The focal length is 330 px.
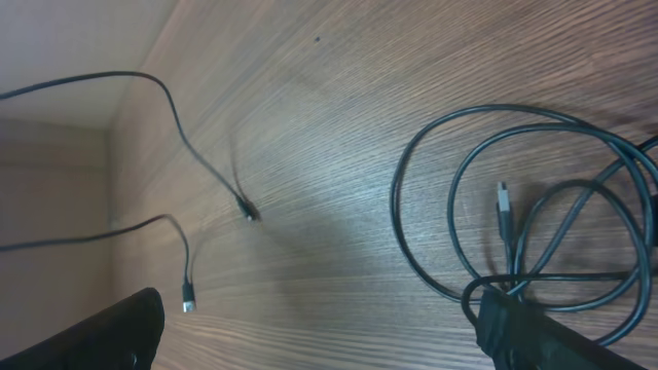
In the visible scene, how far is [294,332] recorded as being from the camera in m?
0.323

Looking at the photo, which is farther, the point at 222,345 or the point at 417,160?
the point at 222,345

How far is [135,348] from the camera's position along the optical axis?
0.081 meters

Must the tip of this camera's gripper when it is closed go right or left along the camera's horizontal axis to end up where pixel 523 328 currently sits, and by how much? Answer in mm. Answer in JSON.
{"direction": "right", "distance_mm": 46}

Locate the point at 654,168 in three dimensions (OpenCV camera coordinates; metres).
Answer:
(0.134, -0.006, 0.135)

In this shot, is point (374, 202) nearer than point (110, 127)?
Yes

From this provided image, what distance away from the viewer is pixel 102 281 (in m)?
0.844

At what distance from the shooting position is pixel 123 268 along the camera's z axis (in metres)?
0.782

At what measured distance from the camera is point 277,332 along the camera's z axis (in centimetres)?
34.2

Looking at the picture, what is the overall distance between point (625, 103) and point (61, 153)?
1.090 m

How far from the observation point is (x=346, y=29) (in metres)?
0.276

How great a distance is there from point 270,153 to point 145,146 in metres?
0.438

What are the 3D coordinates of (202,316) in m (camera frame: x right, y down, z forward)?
(-0.176, 0.189, 0.473)

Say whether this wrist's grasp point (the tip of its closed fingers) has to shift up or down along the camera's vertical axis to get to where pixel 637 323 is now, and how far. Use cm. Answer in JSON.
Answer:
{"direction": "down", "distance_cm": 2.5}

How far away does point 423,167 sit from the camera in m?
0.225

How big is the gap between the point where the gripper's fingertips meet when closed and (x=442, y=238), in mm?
141

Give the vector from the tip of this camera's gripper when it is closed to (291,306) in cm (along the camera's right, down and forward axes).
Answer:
(-3.3, 8.5, 23.1)

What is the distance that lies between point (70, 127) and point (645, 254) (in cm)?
112.1

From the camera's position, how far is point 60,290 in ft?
2.581

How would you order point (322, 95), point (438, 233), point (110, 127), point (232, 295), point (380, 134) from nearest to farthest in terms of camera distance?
point (438, 233), point (380, 134), point (322, 95), point (232, 295), point (110, 127)

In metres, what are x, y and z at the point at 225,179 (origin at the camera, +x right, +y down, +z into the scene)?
(-0.127, -0.006, 0.423)

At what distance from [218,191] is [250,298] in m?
0.144

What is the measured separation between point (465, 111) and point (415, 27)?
0.241 feet

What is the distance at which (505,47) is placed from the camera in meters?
0.188

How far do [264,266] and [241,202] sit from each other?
0.270 ft

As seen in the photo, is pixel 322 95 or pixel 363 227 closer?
pixel 363 227

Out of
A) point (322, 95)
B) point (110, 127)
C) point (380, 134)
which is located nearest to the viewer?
point (380, 134)
